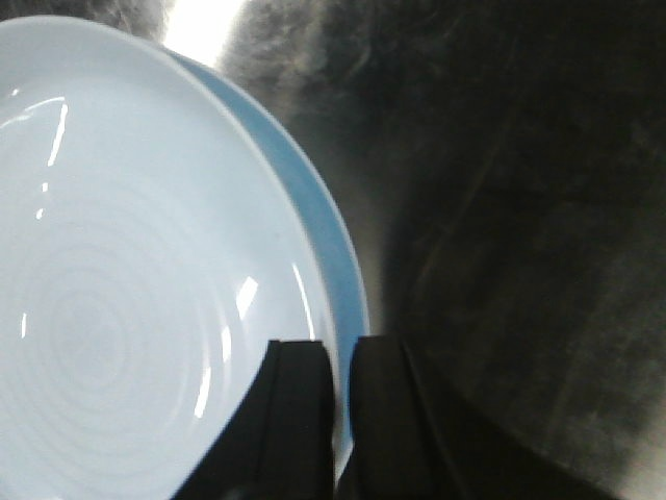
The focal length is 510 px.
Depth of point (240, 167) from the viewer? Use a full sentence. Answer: Measured from the camera, point (240, 167) is 13.5 centimetres away.
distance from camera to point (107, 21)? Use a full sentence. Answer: The distance between the lens and point (107, 21) is 18.4 centimetres.
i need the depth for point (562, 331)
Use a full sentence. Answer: From where the picture was taken, point (562, 331) is about 16.7 centimetres away.
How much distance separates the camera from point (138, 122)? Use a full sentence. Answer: The range from the camera to point (138, 122) is 14.1 centimetres.
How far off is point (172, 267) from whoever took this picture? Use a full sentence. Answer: The distance between the lens and point (172, 267) is 14.4 centimetres.
